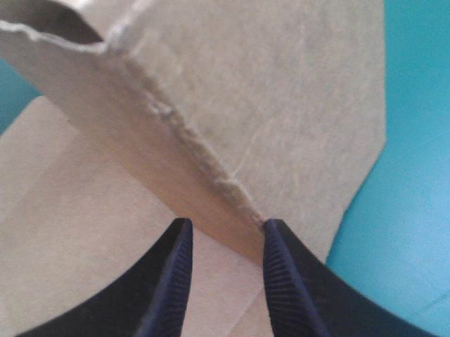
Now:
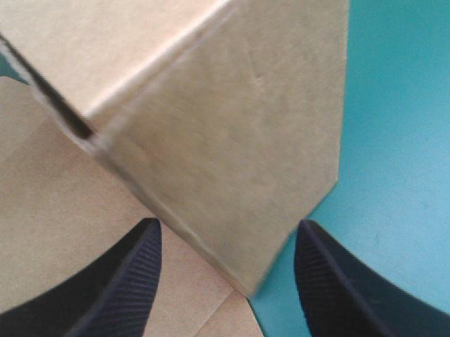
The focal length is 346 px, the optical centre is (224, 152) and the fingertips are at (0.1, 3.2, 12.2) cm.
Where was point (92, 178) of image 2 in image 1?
[124, 177]
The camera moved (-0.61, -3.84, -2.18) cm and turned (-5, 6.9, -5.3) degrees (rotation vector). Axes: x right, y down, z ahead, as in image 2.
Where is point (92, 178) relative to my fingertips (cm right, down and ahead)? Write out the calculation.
Same point in image 1: (124, 177)
Lens distortion: small
With the camera's turn undone = (124, 177) rotated by (5, -6.9, 5.3) degrees = (77, 135)
Shift in y = 135 − 178 = -43 px
Pixels from centre = 135 − 152 = -17 px
Depth = (focal length × move down − pixels from centre × move ahead) / shift = (346 × (-3.84) − (-17) × (-2.18)) / (-43) = (-1328.64 − 37.06) / (-43) = -1365.7 / (-43) = 31.8 cm
Right of the camera = (x − centre x) × depth / focal length = (92 − 224) × 31.8 / 346 = -12.1 cm
Down from the camera = (y − centre y) × depth / focal length = (178 − 152) × 31.8 / 346 = 2.4 cm
From the fingertips = (right, down, depth) − fingertips = (-12.1, 2.4, 31.8) − (0.1, 3.2, 12.2) = (-12.2, -0.8, 19.6) cm
Between the fingers? no
